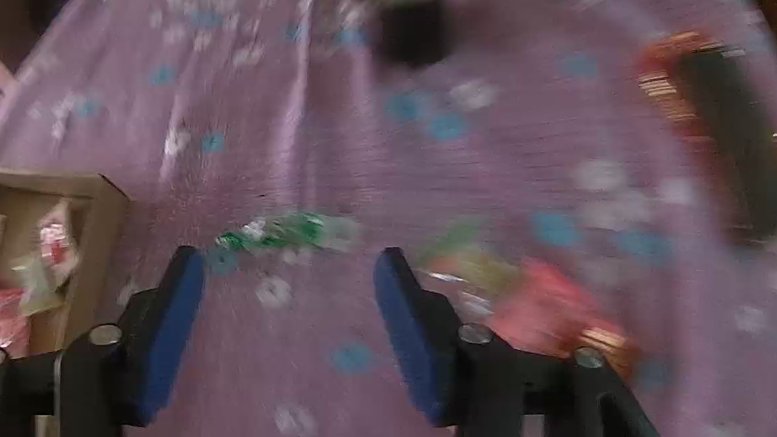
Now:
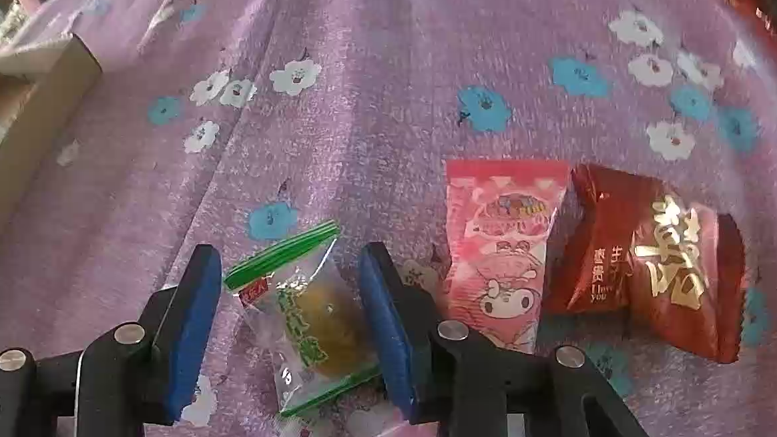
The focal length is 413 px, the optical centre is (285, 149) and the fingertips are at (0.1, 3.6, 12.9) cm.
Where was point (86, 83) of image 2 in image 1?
[119, 218]
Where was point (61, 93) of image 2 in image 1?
[101, 237]
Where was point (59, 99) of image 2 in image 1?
[101, 244]
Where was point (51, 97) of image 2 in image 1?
[96, 245]
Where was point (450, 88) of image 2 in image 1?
[466, 247]
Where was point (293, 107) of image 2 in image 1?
[345, 264]
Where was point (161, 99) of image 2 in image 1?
[213, 245]
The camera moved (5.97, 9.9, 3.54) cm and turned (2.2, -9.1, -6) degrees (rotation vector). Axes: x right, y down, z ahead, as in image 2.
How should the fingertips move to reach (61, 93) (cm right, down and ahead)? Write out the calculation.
Match in image 1: (101, 237)
Lens distortion: too large to triangulate
Depth ≈ 25.0 cm
Right of the camera ≈ -15.3 cm
Down from the camera ≈ -3.8 cm
From the fingertips = (right, down, depth) - fingertips = (-15.3, -3.8, 25.0) - (0.1, 3.6, 12.9) = (-15.4, -7.4, 12.1) cm
Between the fingers? no
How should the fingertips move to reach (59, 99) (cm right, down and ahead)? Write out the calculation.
Match in image 1: (101, 244)
Lens distortion: too large to triangulate
Depth ≈ 24.8 cm
Right of the camera ≈ -15.4 cm
Down from the camera ≈ -3.4 cm
From the fingertips = (right, down, depth) - fingertips = (-15.4, -3.4, 24.8) - (0.1, 3.6, 12.9) = (-15.5, -7.0, 11.9) cm
Between the fingers? no
